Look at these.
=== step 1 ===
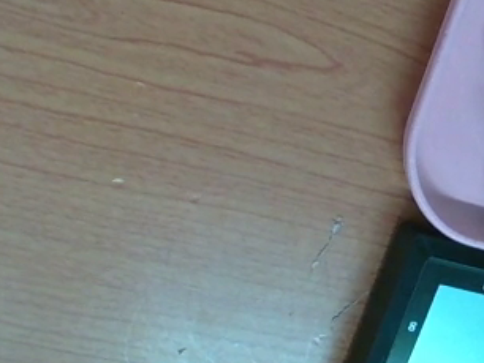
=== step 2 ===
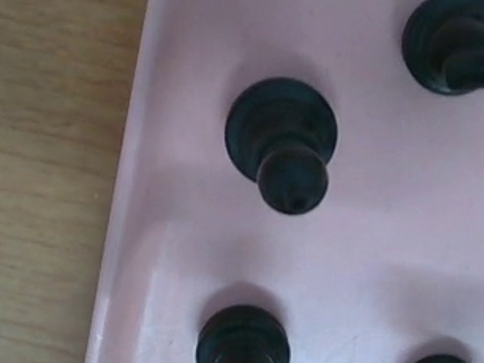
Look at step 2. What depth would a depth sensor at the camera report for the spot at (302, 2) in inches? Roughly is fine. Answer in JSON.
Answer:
{"result_in": 4}
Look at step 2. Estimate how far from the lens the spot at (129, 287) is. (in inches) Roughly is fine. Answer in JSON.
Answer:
{"result_in": 5}
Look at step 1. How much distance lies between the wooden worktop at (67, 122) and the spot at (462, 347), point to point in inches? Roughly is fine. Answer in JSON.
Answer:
{"result_in": 6}
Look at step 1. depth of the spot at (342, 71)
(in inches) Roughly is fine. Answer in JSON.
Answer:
{"result_in": 8}
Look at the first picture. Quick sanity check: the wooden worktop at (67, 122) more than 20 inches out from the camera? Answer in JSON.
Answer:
{"result": false}
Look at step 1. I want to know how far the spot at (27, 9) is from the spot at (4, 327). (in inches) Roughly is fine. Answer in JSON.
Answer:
{"result_in": 4}
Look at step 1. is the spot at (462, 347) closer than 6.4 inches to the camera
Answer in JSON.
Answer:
{"result": false}
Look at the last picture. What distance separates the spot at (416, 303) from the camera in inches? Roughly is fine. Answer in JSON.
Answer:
{"result_in": 5}
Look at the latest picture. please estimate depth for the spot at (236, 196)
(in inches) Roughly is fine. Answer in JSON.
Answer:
{"result_in": 5}
